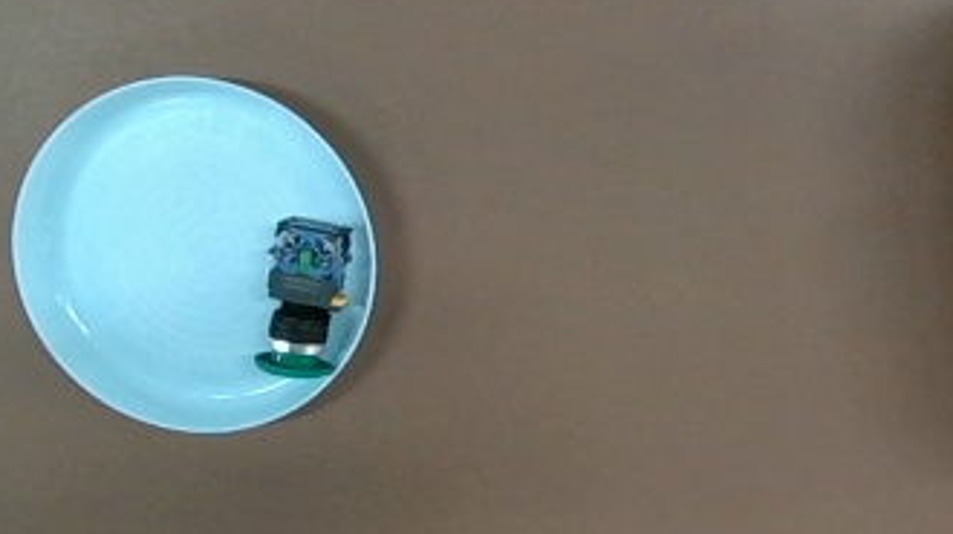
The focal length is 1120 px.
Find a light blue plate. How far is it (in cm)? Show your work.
Pixel: (154, 200)
Edges: (194, 79), (194, 431)
Size in pixels = 431 - 79 = 352 px
Actual size ≈ 18.4 cm
Distance = focal length × actual size / size in pixels = 1120 × 18.4 / 352 = 58.5 cm
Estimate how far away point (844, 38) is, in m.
0.571
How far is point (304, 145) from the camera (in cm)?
57.6
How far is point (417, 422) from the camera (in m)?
0.608
